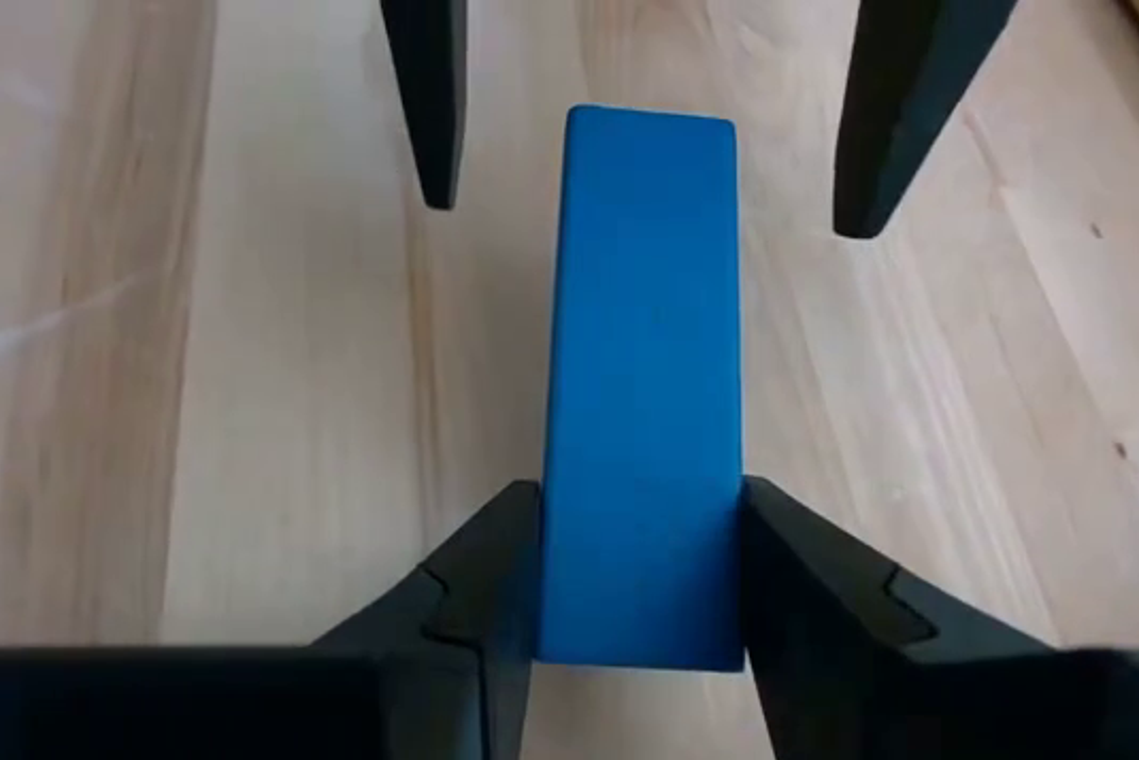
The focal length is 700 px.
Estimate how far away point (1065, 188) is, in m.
0.237
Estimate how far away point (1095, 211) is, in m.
0.237
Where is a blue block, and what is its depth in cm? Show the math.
Location: (644, 401)
Edge pixels: (640, 666), (655, 114)
Size in the image = √((655 - 640)² + (666 - 114)²) = 552 px
Physical size ≈ 8.7 cm
Depth = focal length × physical size / size in the image = 700 × 8.7 / 552 = 11.0 cm
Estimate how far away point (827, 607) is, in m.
0.071
